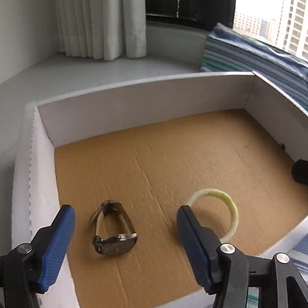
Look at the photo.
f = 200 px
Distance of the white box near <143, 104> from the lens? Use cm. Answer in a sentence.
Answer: Looking through the camera, the white box near <143, 104> is about 34 cm away.
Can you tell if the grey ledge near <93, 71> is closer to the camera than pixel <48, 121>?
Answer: No
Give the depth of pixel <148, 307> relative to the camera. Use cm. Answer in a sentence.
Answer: Relative to the camera, pixel <148, 307> sits at a depth of 17 cm.
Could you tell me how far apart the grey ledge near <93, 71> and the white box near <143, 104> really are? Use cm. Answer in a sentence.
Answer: The estimated distance from the white box near <143, 104> to the grey ledge near <93, 71> is 32 cm.
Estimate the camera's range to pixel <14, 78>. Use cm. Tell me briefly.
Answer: Looking through the camera, pixel <14, 78> is about 54 cm away.
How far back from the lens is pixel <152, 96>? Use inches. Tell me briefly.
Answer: The camera is separated from pixel <152, 96> by 13 in.
